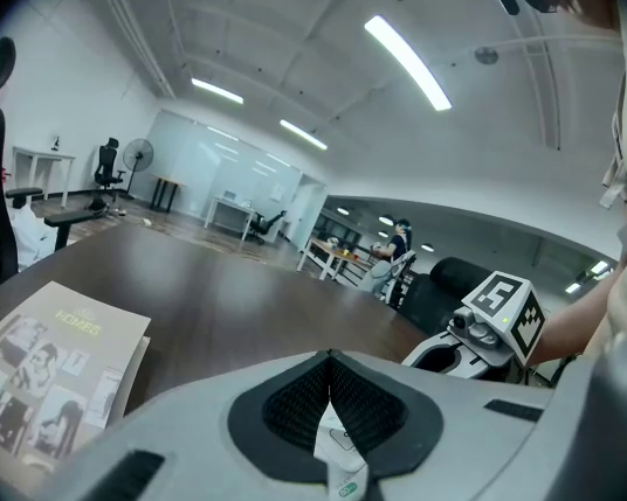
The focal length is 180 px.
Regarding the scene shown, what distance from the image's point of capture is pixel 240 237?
4187mm

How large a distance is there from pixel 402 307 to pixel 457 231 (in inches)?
189.96

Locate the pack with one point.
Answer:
(340, 457)

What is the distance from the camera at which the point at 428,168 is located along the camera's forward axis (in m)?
2.685

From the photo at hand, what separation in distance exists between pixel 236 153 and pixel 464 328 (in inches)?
208.31

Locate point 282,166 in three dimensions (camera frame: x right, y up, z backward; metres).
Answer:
(-0.877, 2.370, -4.740)

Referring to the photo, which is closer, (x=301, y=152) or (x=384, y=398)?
(x=384, y=398)

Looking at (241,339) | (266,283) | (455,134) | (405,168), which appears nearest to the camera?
(241,339)

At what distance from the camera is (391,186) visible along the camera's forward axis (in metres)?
3.387

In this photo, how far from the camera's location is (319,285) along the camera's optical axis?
736 mm

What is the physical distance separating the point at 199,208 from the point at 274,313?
490.1cm

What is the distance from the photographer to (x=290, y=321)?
384mm

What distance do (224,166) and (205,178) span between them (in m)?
0.559

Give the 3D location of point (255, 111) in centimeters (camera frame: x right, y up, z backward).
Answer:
(-156.0, 371.8, -400.3)

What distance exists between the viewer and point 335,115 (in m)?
3.611

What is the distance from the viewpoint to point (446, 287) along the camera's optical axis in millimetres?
720

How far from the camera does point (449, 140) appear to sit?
2353 millimetres

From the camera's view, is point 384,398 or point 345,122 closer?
point 384,398
